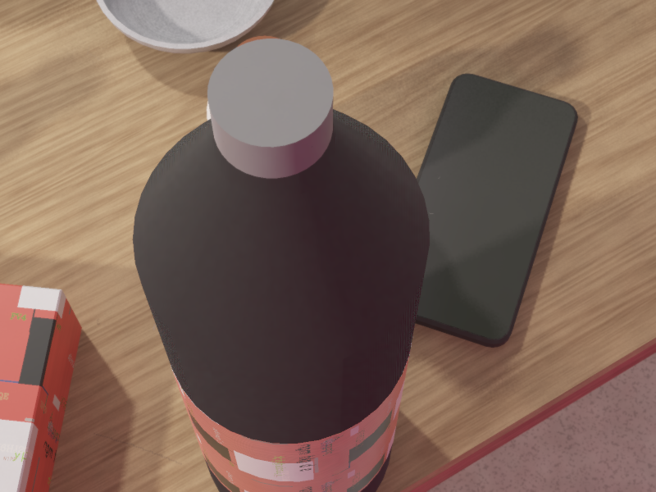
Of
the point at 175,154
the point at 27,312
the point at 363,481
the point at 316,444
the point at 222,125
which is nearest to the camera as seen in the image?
the point at 222,125

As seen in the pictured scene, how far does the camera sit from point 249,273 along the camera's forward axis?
325mm

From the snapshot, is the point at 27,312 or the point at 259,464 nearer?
the point at 259,464

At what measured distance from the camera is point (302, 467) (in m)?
0.448

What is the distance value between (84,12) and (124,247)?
0.474ft

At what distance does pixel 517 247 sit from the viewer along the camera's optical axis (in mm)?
607

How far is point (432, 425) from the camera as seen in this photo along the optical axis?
57.8 cm

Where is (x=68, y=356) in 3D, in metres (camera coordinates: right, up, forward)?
(-0.122, -0.052, 0.576)

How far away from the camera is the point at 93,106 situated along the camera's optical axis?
2.130ft

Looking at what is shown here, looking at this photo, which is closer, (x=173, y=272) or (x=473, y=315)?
(x=173, y=272)

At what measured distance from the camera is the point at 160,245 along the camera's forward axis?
344 millimetres

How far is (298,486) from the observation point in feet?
1.555

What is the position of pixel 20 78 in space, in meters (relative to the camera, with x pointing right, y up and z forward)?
(-0.164, 0.090, 0.656)

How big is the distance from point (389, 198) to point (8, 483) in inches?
10.15

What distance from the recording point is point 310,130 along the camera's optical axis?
288 millimetres

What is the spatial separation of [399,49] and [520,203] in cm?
11.3

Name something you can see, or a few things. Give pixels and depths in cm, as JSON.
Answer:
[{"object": "bottle", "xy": [284, 277], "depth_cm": 32.5}]

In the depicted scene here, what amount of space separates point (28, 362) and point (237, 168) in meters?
0.270
